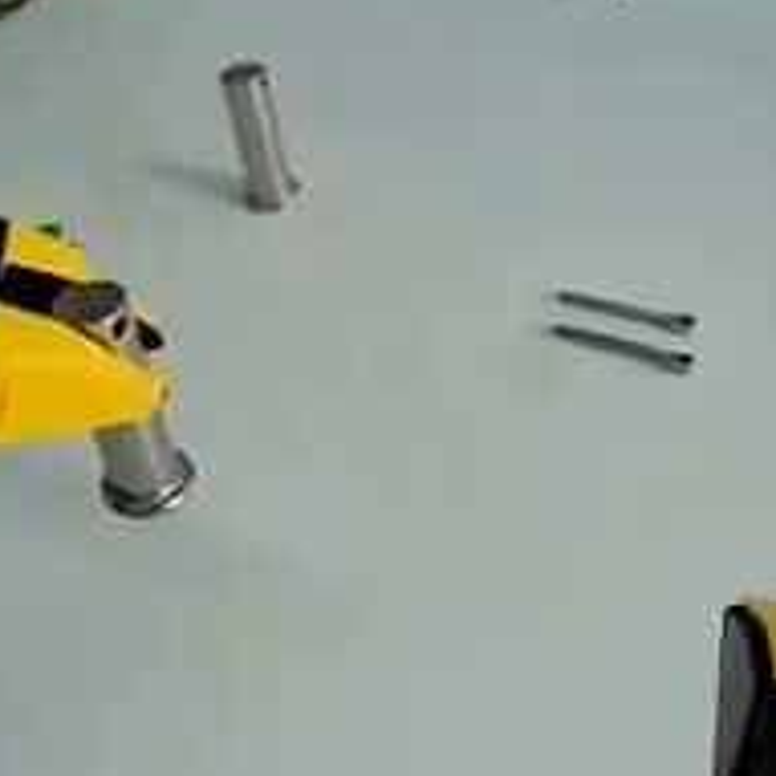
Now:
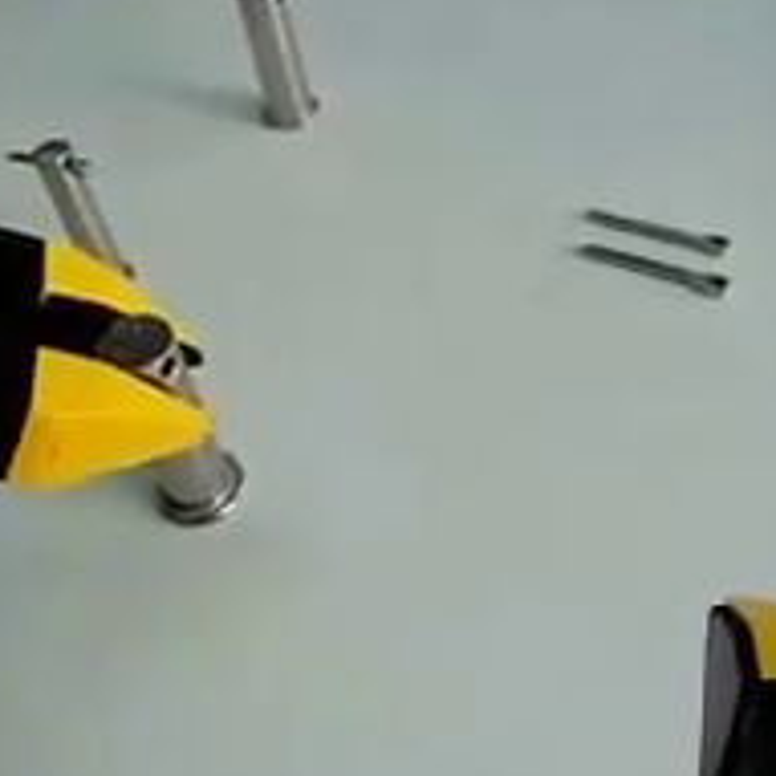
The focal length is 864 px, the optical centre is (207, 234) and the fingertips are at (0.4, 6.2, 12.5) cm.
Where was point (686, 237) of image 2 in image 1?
[654, 316]
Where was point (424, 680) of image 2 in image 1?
[406, 718]
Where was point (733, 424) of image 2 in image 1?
[701, 489]
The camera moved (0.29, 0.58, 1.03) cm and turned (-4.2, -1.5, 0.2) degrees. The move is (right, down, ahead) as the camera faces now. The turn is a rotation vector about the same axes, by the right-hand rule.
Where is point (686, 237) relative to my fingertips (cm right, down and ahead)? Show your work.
In image 1: (654, 316)
Lens distortion: too large to triangulate
Estimated depth ≈ 26.0 cm
Right of the camera ≈ 16.2 cm
Down from the camera ≈ 0.1 cm
Offset = (right, down, depth) − fingertips = (16.2, 0.1, 26.0) − (0.4, 6.2, 12.5) = (15.8, -6.1, 13.5) cm
Between the fingers? no
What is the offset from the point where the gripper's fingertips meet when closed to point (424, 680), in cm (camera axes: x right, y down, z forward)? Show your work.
In image 1: (406, 718)
Lens distortion: too large to triangulate
Estimated depth ≈ 18.1 cm
Right of the camera ≈ 5.2 cm
Down from the camera ≈ 10.6 cm
Offset = (right, down, depth) − fingertips = (5.2, 10.6, 18.1) − (0.4, 6.2, 12.5) = (4.8, 4.4, 5.6) cm
Between the fingers? no
